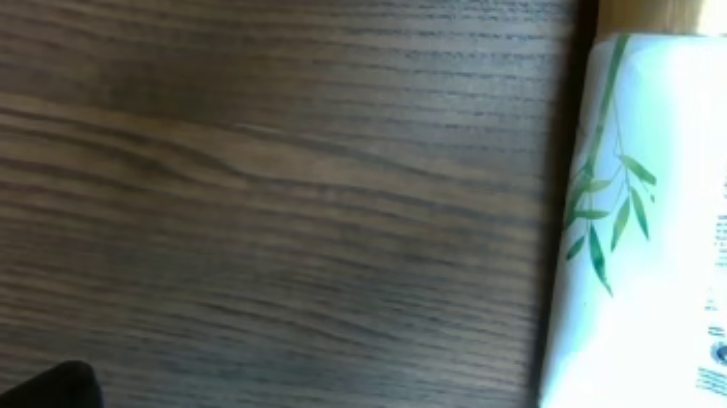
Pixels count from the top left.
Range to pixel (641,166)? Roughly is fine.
16cm
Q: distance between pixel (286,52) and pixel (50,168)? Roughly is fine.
8cm
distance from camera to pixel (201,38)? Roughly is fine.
20cm
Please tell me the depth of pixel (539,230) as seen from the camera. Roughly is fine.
21cm
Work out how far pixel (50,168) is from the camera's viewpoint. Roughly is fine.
21cm
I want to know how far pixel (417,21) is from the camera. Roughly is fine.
20cm
